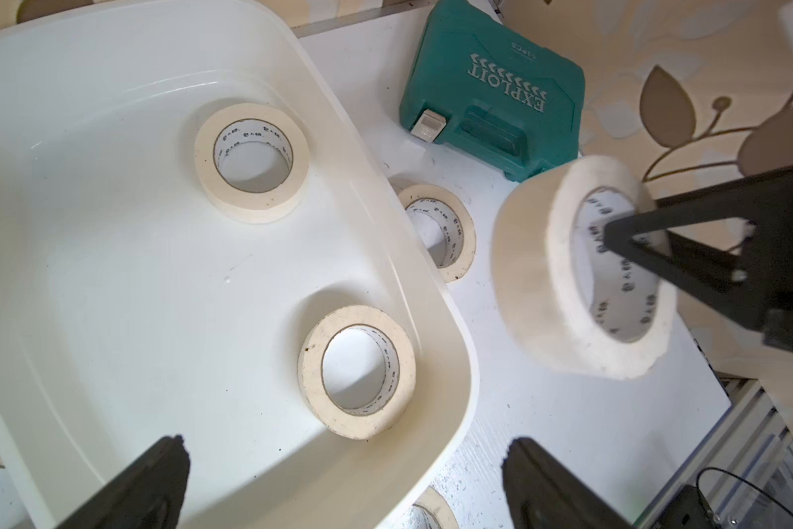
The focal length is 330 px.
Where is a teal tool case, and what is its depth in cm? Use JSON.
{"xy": [492, 99], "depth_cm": 42.0}
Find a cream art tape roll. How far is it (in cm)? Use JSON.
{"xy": [601, 343], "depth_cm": 17.0}
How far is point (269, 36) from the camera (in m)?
0.351
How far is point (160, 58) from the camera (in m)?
0.359
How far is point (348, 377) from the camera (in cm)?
34.8
